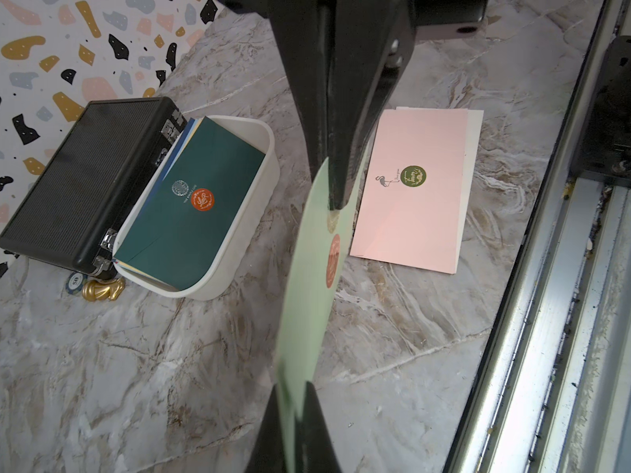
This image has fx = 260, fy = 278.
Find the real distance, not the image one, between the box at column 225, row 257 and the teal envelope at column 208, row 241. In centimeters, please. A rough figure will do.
Going straight from the box at column 225, row 257 to the teal envelope at column 208, row 241 covers 5 centimeters.
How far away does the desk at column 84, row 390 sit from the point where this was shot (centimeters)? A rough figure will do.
The photo places the desk at column 84, row 390 at a depth of 31 centimeters.
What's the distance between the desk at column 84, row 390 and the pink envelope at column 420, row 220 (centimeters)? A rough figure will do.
The estimated distance from the pink envelope at column 420, row 220 to the desk at column 84, row 390 is 47 centimeters.
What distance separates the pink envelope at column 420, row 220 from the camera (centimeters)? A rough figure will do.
Seen from the camera, the pink envelope at column 420, row 220 lies at a depth of 33 centimeters.
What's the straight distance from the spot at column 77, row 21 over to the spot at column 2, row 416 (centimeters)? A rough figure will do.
Measured in 3D, the distance from the spot at column 77, row 21 to the spot at column 2, row 416 is 60 centimeters.
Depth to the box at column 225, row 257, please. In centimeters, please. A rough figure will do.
As far as I can tell, the box at column 225, row 257 is 30 centimeters from the camera.
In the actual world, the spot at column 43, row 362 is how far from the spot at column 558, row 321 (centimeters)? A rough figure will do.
The direct distance between the spot at column 43, row 362 and the spot at column 558, row 321 works out to 62 centimeters.
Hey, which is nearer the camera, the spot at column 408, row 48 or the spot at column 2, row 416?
The nearer to the camera, of the spot at column 408, row 48 and the spot at column 2, row 416, is the spot at column 408, row 48.
